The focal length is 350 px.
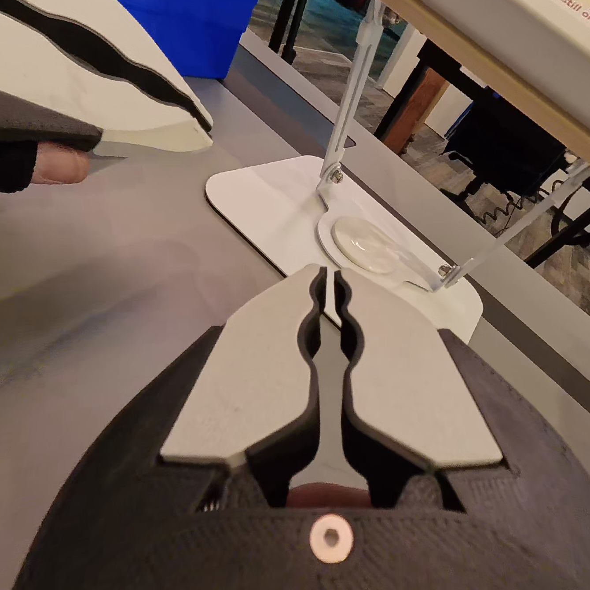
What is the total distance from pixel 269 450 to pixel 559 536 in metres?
0.049

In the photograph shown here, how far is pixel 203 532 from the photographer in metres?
0.053

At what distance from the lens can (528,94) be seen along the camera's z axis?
14.7 cm

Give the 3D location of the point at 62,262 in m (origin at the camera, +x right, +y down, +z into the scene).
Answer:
(-0.111, -0.016, 0.185)

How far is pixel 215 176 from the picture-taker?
274mm

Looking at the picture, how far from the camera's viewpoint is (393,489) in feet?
0.232

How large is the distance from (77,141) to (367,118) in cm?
324.1

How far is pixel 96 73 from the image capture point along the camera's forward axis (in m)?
0.134

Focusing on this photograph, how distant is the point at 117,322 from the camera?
0.177m

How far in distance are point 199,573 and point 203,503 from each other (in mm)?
12

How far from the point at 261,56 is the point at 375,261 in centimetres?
38.5

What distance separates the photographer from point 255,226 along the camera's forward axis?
0.255 meters

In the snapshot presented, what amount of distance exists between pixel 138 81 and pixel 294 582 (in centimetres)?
17.7

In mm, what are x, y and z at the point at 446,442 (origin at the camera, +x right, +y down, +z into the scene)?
(29, 28, 65)

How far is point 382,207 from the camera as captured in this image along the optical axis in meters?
0.352

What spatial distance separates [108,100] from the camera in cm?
13.6

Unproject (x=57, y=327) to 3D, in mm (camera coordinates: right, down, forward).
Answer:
(-101, 14, 165)
